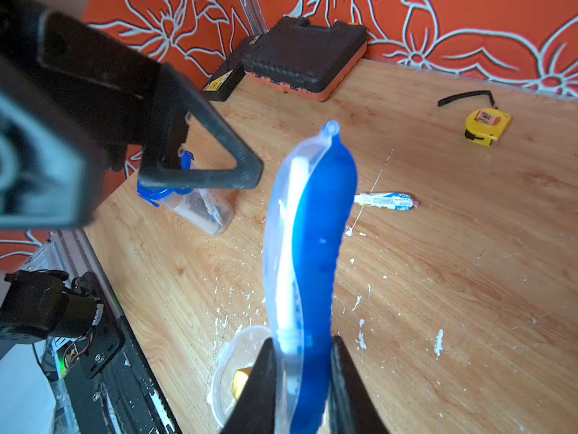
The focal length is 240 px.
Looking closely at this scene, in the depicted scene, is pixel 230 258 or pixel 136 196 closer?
pixel 230 258

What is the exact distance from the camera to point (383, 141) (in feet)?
1.436

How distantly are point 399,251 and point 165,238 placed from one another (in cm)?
44.5

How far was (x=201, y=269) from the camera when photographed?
450 mm

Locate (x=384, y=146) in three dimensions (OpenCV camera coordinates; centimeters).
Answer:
(17.5, -12.1, 43.2)

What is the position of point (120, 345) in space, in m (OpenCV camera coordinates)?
(-0.283, 0.202, 0.435)

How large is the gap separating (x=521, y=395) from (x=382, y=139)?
1.220ft

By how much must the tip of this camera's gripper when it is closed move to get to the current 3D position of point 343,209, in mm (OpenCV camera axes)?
(10, -51, -21)

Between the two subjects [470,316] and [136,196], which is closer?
[470,316]

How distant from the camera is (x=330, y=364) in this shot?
0.278 feet

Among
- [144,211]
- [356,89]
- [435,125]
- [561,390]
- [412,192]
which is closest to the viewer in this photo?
[561,390]

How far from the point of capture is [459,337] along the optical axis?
277 mm

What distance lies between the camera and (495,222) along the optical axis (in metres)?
0.315

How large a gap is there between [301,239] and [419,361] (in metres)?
0.298

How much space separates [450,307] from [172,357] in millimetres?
406

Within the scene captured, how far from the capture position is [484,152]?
0.363 m

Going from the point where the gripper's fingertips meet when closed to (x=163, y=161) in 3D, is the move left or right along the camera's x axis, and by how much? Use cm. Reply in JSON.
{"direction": "left", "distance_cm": 9.1}

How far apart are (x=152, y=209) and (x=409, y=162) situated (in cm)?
54.3

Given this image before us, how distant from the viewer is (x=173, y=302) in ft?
1.441

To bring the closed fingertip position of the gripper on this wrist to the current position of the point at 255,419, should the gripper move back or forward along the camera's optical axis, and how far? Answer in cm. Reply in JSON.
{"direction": "back", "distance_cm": 3.5}

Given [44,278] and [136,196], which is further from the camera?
[136,196]

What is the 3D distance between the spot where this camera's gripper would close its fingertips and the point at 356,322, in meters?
0.256

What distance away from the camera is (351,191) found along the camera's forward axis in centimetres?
7.6

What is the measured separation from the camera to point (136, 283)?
19.17 inches

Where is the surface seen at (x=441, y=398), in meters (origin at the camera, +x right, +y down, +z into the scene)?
(0.168, 0.185, 0.261)

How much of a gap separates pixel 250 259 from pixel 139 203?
0.346 meters

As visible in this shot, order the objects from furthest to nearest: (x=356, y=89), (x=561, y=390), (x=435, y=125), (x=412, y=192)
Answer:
(x=356, y=89) → (x=435, y=125) → (x=412, y=192) → (x=561, y=390)
